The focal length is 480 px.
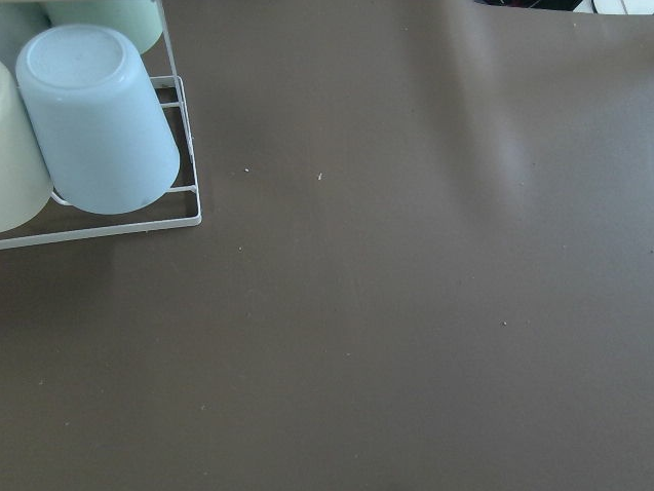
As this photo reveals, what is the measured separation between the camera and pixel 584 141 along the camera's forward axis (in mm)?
477

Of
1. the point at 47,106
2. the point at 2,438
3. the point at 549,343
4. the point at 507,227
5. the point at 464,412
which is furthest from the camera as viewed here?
the point at 507,227

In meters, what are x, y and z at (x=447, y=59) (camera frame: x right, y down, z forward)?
(0.120, -0.186, 0.479)

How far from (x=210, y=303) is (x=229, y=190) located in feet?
0.31

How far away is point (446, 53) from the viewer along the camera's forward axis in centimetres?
48.1

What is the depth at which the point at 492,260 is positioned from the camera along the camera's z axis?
0.42 metres

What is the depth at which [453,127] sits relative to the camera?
1.489 ft

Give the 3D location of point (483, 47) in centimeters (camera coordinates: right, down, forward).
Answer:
(16.0, -20.3, 49.2)

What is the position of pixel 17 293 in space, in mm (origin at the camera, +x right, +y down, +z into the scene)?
(-222, 34, 341)

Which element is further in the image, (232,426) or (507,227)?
(507,227)

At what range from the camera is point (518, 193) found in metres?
0.44

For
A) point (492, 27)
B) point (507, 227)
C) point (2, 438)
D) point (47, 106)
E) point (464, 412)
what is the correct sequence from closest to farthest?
point (47, 106), point (2, 438), point (464, 412), point (507, 227), point (492, 27)

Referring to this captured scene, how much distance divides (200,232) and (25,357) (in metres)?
0.15

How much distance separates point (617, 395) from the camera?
15.64 inches

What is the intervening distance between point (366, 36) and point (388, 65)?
38 millimetres

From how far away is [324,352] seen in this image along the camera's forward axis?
366 millimetres

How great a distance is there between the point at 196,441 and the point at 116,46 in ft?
0.83

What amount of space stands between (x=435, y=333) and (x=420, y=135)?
0.18 meters

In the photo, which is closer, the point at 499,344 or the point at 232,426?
the point at 232,426

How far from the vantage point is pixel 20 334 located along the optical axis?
333mm

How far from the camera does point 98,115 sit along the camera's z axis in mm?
232

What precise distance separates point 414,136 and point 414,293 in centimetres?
14.9

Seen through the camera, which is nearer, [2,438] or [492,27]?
[2,438]
